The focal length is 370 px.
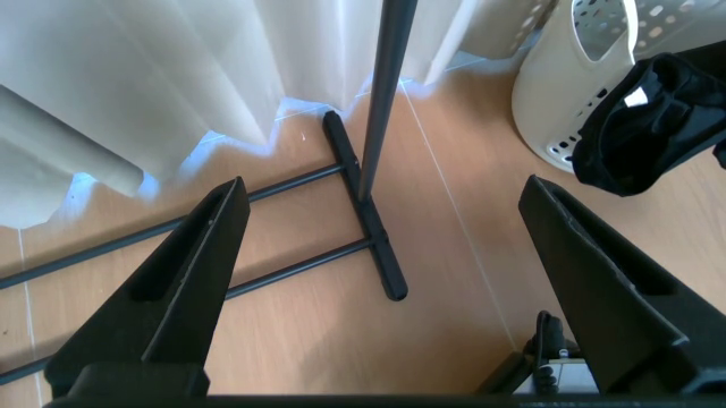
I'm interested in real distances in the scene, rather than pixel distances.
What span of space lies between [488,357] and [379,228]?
32.1cm

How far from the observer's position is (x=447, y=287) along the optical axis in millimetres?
731

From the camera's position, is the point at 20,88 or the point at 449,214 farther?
the point at 449,214

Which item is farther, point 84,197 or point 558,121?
point 84,197

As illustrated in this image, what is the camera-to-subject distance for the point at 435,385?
26.94 inches

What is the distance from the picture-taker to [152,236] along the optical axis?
2.393 ft

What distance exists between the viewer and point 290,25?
554 mm

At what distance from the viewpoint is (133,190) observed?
714 mm

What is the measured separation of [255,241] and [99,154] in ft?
0.986

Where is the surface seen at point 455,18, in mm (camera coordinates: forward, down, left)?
(608, -305, -161)

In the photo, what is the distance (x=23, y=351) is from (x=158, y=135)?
475 millimetres

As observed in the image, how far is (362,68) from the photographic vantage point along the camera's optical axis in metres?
0.701

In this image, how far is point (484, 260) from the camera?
0.746m

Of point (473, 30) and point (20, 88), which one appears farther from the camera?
point (473, 30)

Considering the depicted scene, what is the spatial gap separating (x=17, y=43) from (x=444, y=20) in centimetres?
56.6

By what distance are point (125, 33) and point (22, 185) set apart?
0.384m

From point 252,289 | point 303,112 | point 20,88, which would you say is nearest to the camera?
point 20,88

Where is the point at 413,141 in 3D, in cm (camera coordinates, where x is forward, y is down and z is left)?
(80.9, -13.6, -12.2)

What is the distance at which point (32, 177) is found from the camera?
0.647m

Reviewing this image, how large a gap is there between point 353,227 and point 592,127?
1.448 feet

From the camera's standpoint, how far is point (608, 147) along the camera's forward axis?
51.6cm

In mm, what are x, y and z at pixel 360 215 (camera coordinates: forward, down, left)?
(745, 25, -5)

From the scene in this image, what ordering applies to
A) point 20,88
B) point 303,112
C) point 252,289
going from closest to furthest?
point 20,88
point 252,289
point 303,112
